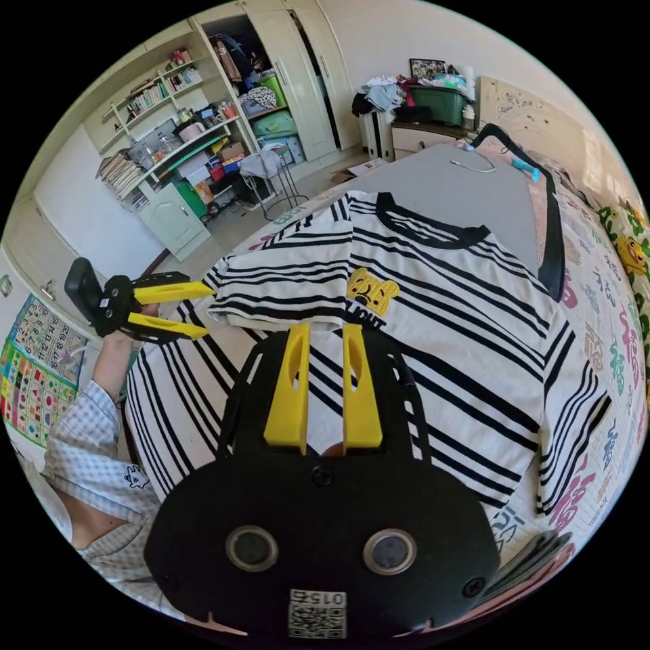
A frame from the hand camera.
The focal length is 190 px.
Pixel (470, 296) is at a depth of 195 millimetres.
Pixel (255, 197) has a depth from the camera of 1586 millimetres.
Between pixel (158, 392) and pixel (437, 297), the one more in the foreground is pixel (437, 297).
From pixel (255, 197) to pixel (470, 296) it is 2082 millimetres.
The camera depth at pixel (481, 252) is 216 millimetres.
Relative to the camera, pixel (232, 356) sits at a depth of 236 millimetres.
